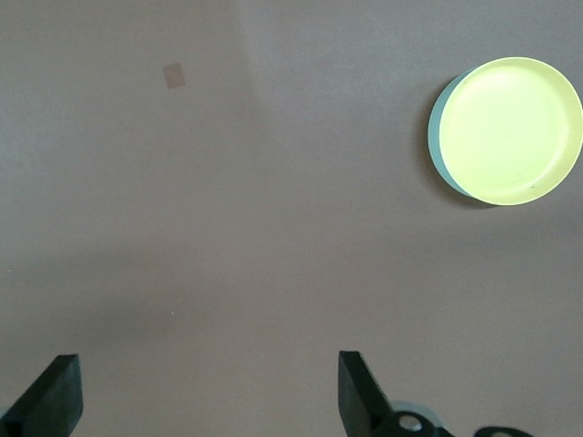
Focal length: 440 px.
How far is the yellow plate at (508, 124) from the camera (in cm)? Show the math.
Real span: about 18.5 cm
Edges: (506, 58), (506, 204)
Span in the image = 204 - 58 = 146 px
Distance from the camera = focal length * real span / span in the image = 440 * 18.5 / 146 = 55.8 cm
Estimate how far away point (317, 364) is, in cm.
60.4
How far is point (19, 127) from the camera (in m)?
0.564
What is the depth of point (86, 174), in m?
0.572
